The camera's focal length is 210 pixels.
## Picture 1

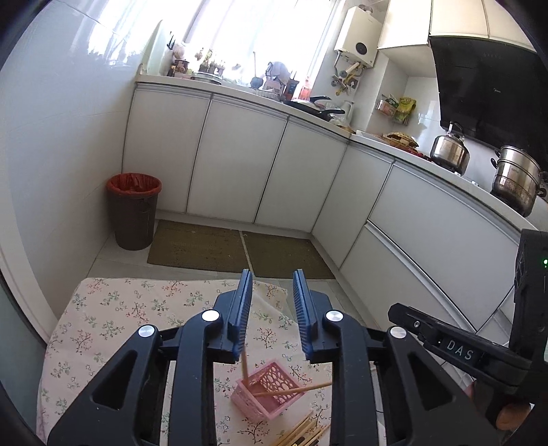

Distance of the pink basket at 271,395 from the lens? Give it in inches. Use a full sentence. From where the picture was taken, the pink basket at 271,395 is about 9.5 inches away.
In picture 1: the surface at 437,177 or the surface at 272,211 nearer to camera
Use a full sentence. Between the surface at 437,177 and the surface at 272,211, the lens is nearest to the surface at 437,177.
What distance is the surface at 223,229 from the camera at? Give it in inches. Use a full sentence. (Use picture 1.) The picture puts the surface at 223,229 at a depth of 48.0 inches.
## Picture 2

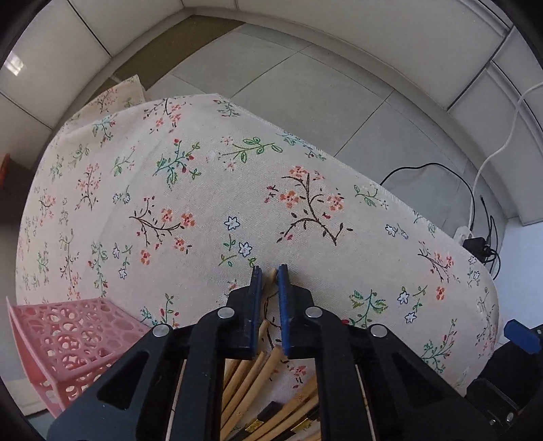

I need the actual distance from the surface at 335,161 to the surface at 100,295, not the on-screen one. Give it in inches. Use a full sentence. The distance separating the surface at 335,161 and the surface at 100,295 is roughly 8.1 inches.
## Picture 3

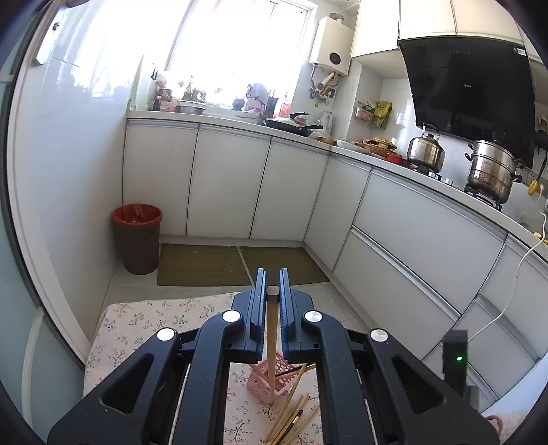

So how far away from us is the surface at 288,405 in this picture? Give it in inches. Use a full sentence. The surface at 288,405 is at a depth of 12.7 inches.
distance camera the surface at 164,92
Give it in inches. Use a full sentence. The depth of the surface at 164,92 is 45.5 inches.
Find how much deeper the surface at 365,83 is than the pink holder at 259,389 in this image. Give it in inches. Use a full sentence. With the pink holder at 259,389 set to zero depth, the surface at 365,83 sits at 39.5 inches.
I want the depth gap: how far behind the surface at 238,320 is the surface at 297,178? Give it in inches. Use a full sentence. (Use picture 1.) The additional distance from the camera to the surface at 297,178, beyond the surface at 238,320, is 42.2 inches.
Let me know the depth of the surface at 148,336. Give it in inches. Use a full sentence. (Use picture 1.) The surface at 148,336 appears at a camera distance of 2.4 inches.
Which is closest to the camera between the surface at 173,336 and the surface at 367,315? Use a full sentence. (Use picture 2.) Between the surface at 173,336 and the surface at 367,315, the one more in the foreground is the surface at 173,336.
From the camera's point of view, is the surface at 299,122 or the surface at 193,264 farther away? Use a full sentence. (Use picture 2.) Seen from the camera, of the surface at 193,264 and the surface at 299,122 the further one is the surface at 299,122.
